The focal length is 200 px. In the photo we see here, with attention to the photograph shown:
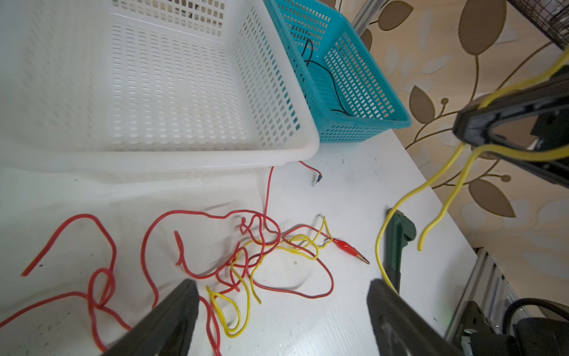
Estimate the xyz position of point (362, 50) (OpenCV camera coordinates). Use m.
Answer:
(0.192, -0.289, 0.483)

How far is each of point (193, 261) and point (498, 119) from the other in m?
0.28

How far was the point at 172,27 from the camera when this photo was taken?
0.35 metres

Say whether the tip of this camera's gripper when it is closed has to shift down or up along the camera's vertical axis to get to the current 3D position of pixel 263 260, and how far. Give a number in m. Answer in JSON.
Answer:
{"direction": "down", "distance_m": 0.048}

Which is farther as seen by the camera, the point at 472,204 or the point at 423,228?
the point at 472,204

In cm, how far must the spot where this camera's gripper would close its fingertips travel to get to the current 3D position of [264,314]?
16.8

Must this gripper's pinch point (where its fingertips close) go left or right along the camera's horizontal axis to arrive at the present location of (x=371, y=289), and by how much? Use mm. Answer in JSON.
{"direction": "right", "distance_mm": 42}

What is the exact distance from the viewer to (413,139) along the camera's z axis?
62.4 cm

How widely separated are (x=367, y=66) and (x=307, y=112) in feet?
1.07

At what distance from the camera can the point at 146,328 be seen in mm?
64

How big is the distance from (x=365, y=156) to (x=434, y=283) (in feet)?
0.89

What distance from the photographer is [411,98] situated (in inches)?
23.89

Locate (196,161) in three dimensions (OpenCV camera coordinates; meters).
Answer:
(-0.071, -0.012, 0.161)

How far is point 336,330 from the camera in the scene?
0.852 ft

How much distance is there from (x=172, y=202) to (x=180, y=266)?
70mm

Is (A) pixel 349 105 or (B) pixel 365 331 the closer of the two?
(B) pixel 365 331

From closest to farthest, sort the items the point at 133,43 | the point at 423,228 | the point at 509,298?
the point at 133,43
the point at 423,228
the point at 509,298

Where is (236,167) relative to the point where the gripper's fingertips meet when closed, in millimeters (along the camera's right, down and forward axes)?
(-42, -60, 85)

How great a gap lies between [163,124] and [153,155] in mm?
146

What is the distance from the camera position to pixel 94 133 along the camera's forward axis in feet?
0.71

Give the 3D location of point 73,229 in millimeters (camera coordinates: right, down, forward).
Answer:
(-199, 45, 187)

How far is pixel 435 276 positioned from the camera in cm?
39.6

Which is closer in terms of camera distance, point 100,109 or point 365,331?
point 100,109

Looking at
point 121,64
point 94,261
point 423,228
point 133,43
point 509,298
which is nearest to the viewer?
point 94,261

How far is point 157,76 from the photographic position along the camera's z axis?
0.969 feet

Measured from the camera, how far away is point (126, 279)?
0.619 feet

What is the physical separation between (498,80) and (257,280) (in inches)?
26.21
